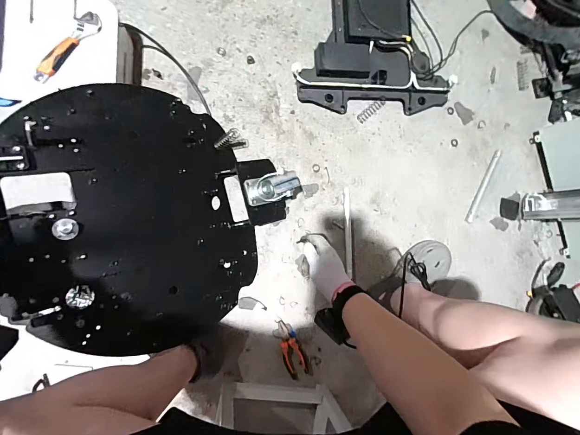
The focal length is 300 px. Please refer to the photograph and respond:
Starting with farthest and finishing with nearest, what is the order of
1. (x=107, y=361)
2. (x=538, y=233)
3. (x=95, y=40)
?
(x=538, y=233) > (x=107, y=361) > (x=95, y=40)

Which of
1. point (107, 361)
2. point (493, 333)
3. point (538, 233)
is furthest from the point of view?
point (538, 233)

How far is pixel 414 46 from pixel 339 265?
0.686m

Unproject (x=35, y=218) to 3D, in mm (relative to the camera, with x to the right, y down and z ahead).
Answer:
(-457, 2, 533)

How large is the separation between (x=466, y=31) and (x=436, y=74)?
0.514 ft

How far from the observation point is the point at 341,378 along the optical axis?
2.762ft

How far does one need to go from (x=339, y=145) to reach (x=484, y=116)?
1.556 feet

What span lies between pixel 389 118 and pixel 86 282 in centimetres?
85.1

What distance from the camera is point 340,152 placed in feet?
2.795

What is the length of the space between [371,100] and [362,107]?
33mm

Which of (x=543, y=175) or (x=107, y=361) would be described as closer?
(x=107, y=361)

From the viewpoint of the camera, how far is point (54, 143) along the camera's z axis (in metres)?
0.565

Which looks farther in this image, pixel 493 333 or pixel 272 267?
pixel 272 267

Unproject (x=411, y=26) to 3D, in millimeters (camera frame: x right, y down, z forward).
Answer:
(351, -551, 858)

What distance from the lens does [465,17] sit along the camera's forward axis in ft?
2.940

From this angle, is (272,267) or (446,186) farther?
(446,186)

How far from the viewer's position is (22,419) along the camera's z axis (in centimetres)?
28.1

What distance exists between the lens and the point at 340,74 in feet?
2.655

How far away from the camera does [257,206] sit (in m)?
0.729

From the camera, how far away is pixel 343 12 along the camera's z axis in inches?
32.08

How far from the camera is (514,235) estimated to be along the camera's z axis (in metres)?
0.928

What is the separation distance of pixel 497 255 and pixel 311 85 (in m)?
0.768

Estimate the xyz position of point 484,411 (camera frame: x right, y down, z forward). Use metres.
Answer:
(0.209, 0.208, 0.319)
